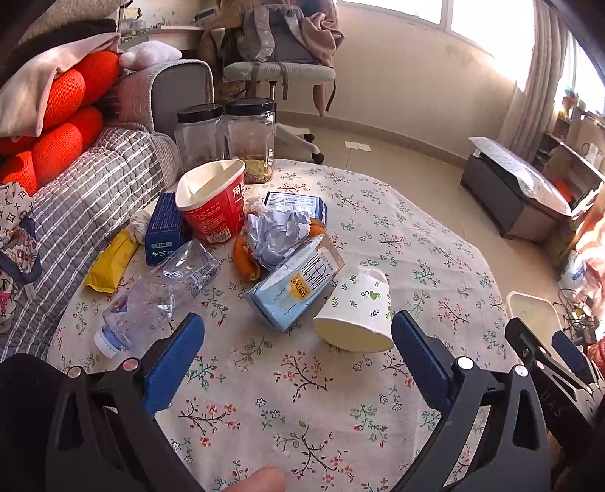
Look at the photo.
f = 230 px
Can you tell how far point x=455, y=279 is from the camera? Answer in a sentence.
In this image, the depth of point x=455, y=279 is roughly 11.7 inches.
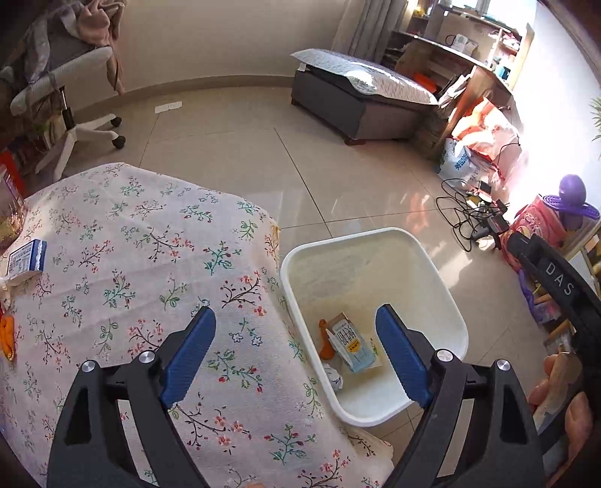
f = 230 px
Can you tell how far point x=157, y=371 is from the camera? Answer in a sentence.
In this image, the depth of point x=157, y=371 is roughly 2.4 inches.
